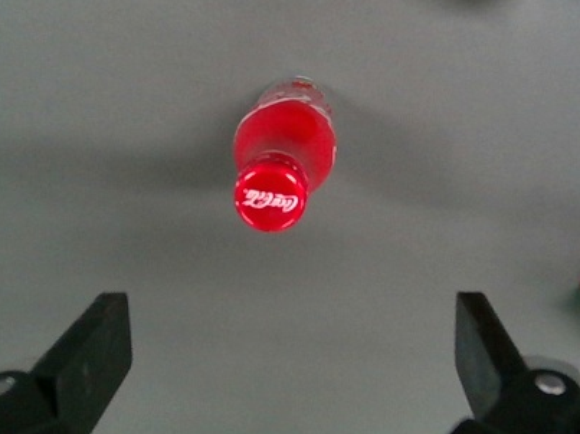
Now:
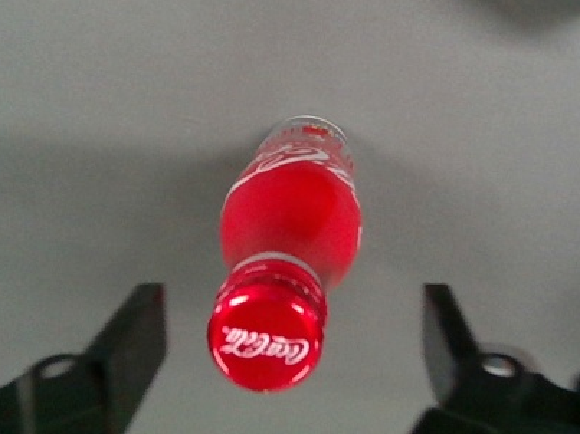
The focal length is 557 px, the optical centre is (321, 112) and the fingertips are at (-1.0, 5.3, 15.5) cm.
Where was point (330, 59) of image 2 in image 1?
[312, 30]
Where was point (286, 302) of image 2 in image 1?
[283, 173]
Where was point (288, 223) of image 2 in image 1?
[283, 135]
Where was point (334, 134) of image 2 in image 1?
[317, 88]
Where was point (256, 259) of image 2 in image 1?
[263, 153]
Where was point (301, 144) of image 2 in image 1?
[291, 91]
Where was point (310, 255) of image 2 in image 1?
[299, 155]
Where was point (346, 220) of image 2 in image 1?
[324, 139]
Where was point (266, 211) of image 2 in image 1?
[268, 128]
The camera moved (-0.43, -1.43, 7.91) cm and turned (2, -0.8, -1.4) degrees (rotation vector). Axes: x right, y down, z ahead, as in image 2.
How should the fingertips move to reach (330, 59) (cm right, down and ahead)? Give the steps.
Match in image 1: (312, 30)
Lens distortion: small
Corrected for the turn = (312, 30) rotated by (-2, 0.8, 1.4) degrees = (322, 50)
Disparity in y = 50 - 59 = -9 px, too small to triangulate
Depth ≈ 30.6 cm
Right of the camera = (x - centre x) · depth / focal length = (330 - 321) · 30.6 / 557 = 0.5 cm
Down from the camera = (y - centre y) · depth / focal length = (59 - 112) · 30.6 / 557 = -2.9 cm
From the fingertips = (right, down, depth) - fingertips = (0.5, -2.9, 30.6) - (-1.0, 5.3, 15.5) = (1.5, -8.2, 15.1) cm
Is that point where the fingertips would close? no
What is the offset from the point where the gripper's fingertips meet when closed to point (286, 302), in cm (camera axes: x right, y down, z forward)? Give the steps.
Match in image 1: (283, 173)
Lens distortion: small
Corrected for the turn = (283, 173) rotated by (-2, 0.8, 1.4) degrees = (289, 192)
Disparity in y = 192 - 302 = -110 px
Pixels from centre = 192 - 112 = 80 px
Depth = (focal length · move down - pixels from centre · move ahead) / disparity = (557 · (-1.43) - 80 · 7.91) / (-110) = (-796.51 - 632.8) / (-110) = -1429.31 / (-110) = 13.0 cm
Right of the camera = (x - centre x) · depth / focal length = (286 - 321) · 13.0 / 557 = -0.8 cm
Down from the camera = (y - centre y) · depth / focal length = (302 - 112) · 13.0 / 557 = 4.4 cm
From the fingertips = (right, down, depth) - fingertips = (-0.8, 4.4, 13.0) - (-1.0, 5.3, 15.5) = (0.2, -0.9, -2.5) cm
Is that point where the fingertips would close? maybe
